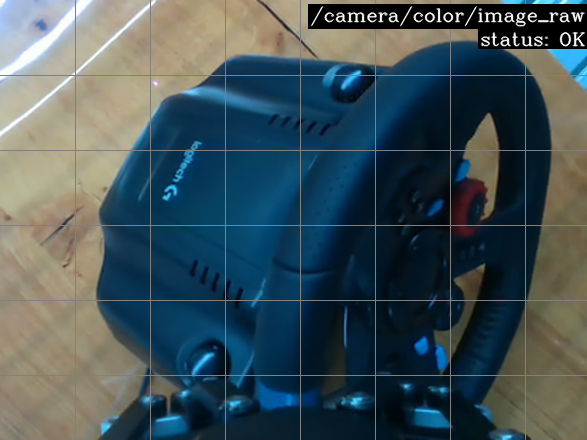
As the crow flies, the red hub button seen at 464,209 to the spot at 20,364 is 34.7 cm.
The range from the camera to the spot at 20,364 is 49.0 cm.
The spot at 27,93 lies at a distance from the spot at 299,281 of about 34.7 cm.
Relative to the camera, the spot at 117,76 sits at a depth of 52.2 cm.
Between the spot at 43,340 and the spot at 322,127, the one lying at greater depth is the spot at 43,340.
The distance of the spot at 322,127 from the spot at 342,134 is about 11.8 cm.
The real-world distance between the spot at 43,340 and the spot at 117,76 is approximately 21.6 cm.
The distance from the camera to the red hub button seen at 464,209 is 37.5 cm.
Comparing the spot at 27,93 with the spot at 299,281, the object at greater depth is the spot at 27,93.
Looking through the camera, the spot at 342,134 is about 27.6 cm away.
